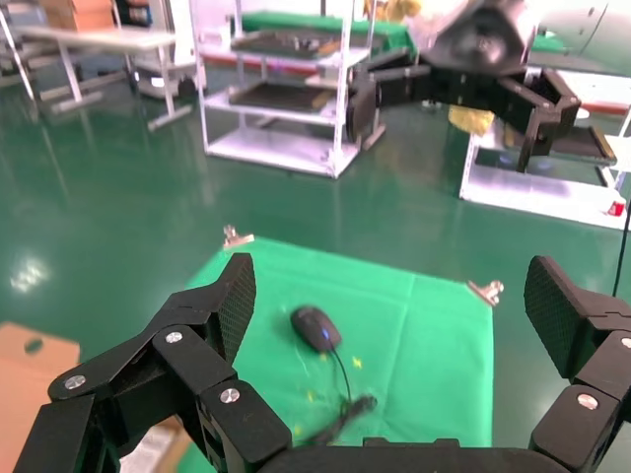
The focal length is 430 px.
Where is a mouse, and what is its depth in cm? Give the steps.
Pixel: (315, 327)
Endpoints: (297, 309), (335, 347)
Size in pixels = √((335 - 297)² + (347 - 309)²) = 54 px
Physical size ≈ 9.4 cm
Distance from the camera = focal length · physical size / size in pixels = 430 · 9.4 / 54 = 74.9 cm
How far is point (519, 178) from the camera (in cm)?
296.8
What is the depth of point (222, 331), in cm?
12.0
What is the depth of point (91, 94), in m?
3.924
